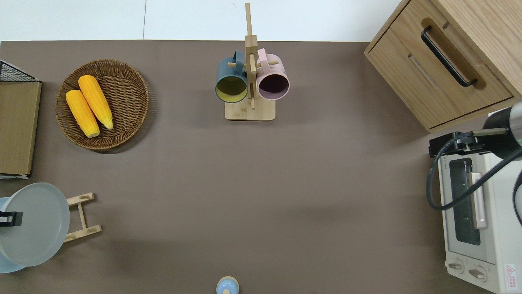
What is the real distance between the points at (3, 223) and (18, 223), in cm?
5.2
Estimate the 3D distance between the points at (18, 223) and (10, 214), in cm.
9.8
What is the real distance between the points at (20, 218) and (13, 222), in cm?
9.4
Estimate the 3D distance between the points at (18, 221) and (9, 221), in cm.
8.3
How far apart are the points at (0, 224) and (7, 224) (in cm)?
3.5
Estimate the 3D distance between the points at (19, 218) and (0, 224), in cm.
5.4
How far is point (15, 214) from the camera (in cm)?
53.2
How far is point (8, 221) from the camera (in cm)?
52.5
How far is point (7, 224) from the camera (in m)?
0.533
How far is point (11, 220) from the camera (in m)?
0.528
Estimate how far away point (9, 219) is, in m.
0.527
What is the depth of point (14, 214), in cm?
53.3
